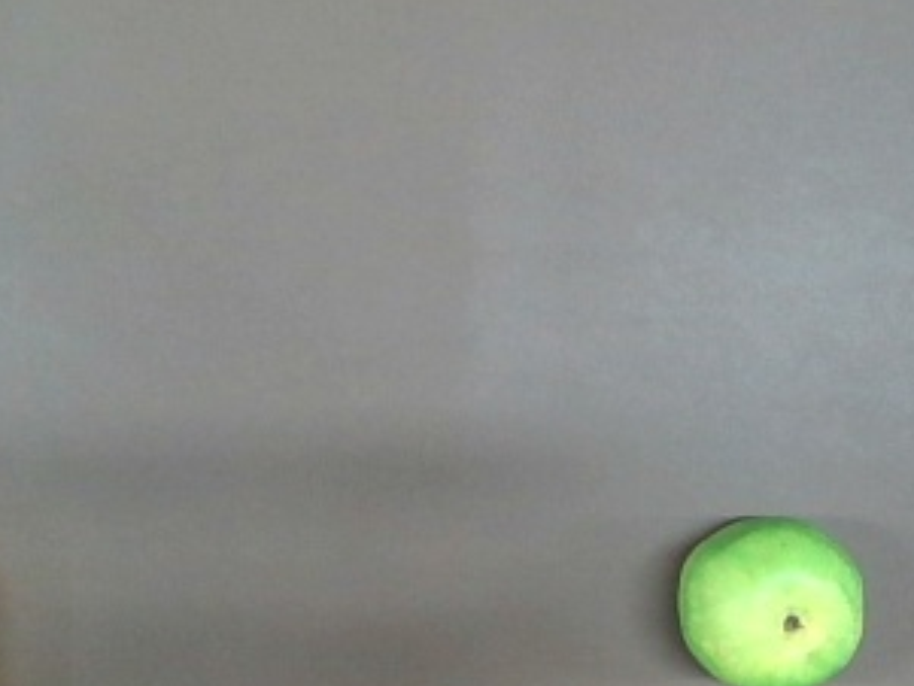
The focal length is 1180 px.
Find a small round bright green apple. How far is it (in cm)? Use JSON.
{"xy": [766, 590], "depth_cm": 48.3}
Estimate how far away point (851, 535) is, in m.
0.541
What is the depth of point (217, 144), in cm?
52.7
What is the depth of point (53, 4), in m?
0.522
